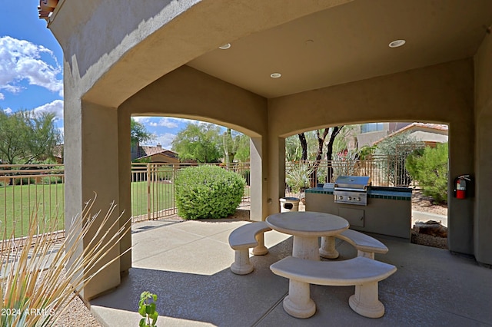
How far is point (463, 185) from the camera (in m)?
3.799
